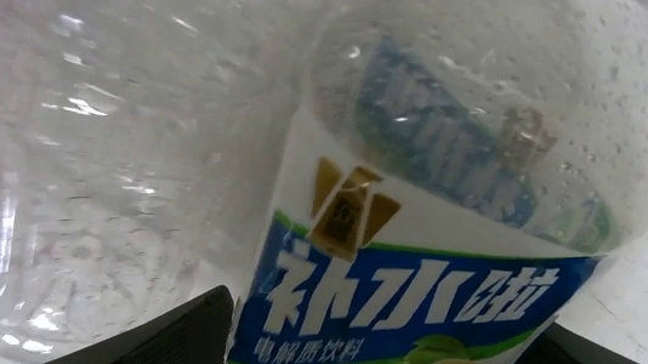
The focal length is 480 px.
**Lateral offset, tool tip to the bottle at (x=450, y=50)?
1. right 0.9 in
2. left 0.9 in**
1

**If I'm looking through this camera, how far away is the bottle at (x=450, y=50)?
1. 4.5 in
2. 2.2 in
3. 3.1 in**
1

